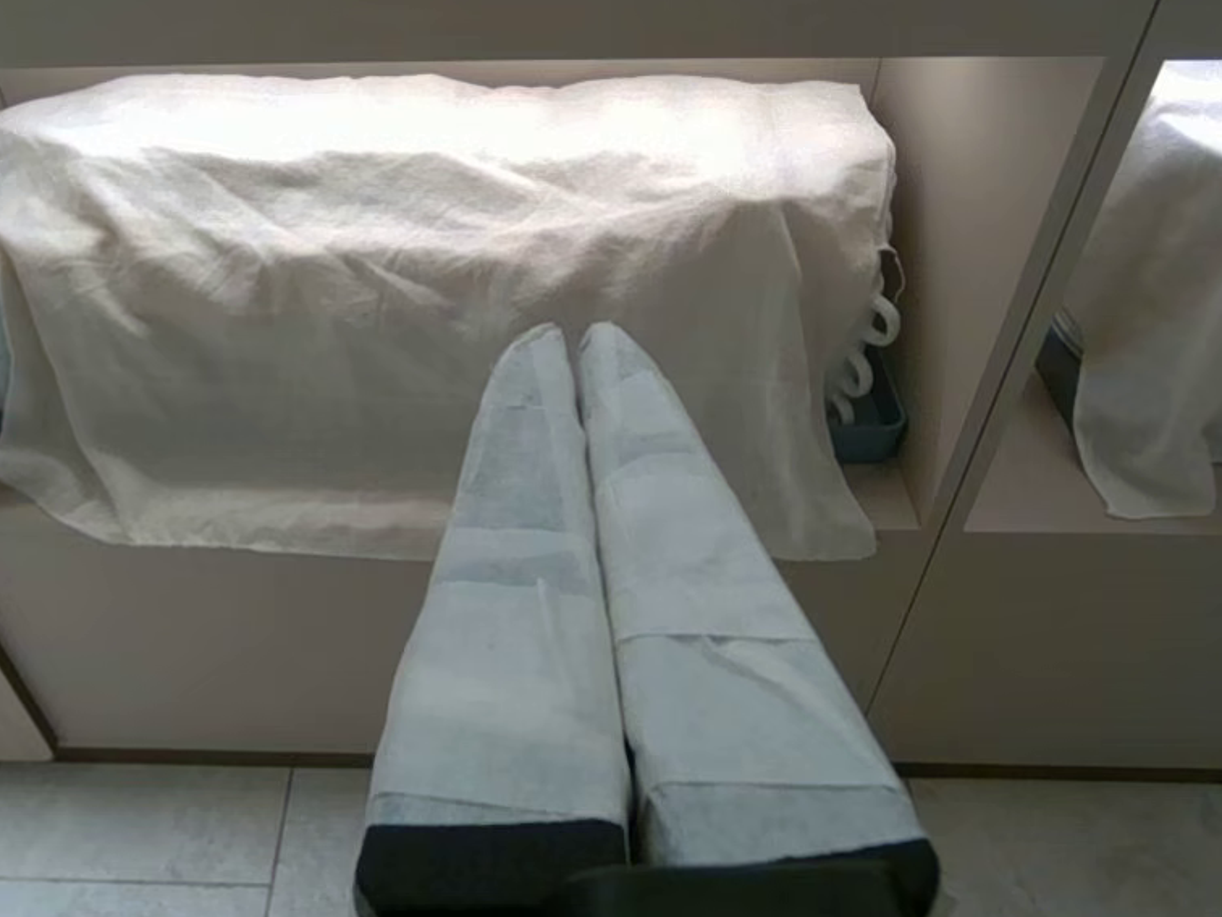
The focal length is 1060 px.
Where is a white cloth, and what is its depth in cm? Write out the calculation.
Pixel: (283, 246)
Edges: (5, 315), (866, 320)
Span in the image = sqrt((866 - 5)^2 + (320 - 315)^2) = 861 px
Real span: about 67.4 cm
Distance = focal length * real span / span in the image = 1060 * 67.4 / 861 = 83.0 cm
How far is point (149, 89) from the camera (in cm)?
91.2
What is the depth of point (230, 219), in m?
0.844
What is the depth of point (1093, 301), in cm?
87.6
